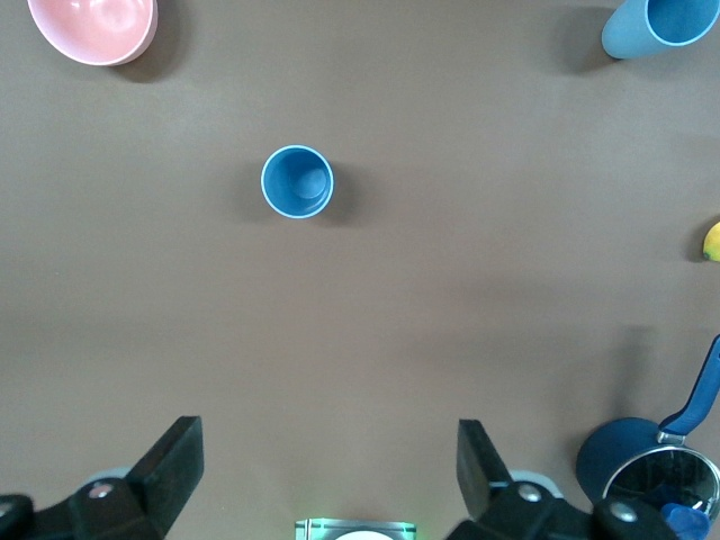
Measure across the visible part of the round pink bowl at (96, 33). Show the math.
Physical span ≈ 12.4 cm
Edges: (41, 32), (154, 32)
Span in pixels = 154 - 41 = 113 px
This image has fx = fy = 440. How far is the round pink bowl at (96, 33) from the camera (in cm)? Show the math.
Distance from the camera = focal length · physical span / span in pixels = 440 · 12.4 / 113 = 48.3 cm
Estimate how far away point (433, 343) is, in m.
0.630
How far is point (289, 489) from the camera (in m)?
0.686
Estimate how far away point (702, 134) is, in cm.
56.7
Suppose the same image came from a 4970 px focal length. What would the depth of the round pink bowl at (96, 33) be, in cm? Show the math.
Distance from the camera = focal length · physical span / span in pixels = 4970 · 12.4 / 113 = 545.4 cm
